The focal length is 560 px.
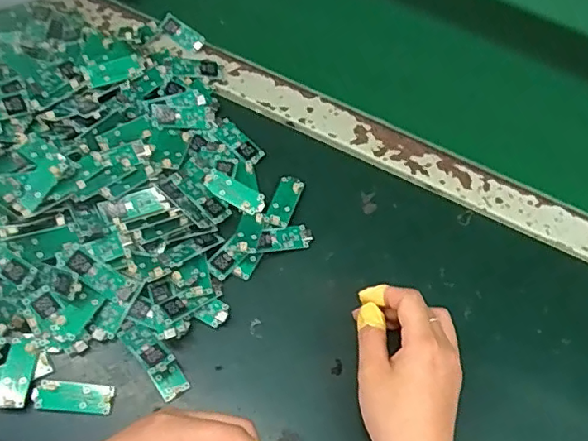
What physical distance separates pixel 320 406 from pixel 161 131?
0.855ft

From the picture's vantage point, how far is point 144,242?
0.417 metres

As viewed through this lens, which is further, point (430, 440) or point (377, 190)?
point (377, 190)

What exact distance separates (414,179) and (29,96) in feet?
1.072

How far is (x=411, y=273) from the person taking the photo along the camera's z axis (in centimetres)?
43.1

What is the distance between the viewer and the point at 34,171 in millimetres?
435

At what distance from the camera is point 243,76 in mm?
535

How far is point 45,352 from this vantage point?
0.391 m

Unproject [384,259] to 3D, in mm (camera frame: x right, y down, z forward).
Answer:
(71, 31, 436)

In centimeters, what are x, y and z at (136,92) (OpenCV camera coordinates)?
(-13.2, -10.8, 49.2)

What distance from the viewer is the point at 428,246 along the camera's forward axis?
0.441m

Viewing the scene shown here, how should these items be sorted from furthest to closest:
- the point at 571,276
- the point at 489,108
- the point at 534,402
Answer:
the point at 489,108 → the point at 571,276 → the point at 534,402

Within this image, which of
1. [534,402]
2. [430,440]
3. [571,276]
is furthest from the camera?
[571,276]

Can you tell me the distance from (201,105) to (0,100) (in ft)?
0.511

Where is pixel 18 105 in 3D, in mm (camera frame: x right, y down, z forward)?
(-220, -92, 474)

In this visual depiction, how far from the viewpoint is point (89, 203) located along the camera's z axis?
430mm

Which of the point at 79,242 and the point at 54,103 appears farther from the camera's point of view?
the point at 54,103

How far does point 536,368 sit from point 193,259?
0.873 feet

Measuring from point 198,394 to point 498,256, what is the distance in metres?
0.254

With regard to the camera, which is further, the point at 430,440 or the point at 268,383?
the point at 268,383

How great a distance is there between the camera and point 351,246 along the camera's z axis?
44.3 centimetres

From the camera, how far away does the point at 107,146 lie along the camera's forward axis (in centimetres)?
46.1

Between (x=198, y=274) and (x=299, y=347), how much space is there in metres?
0.091
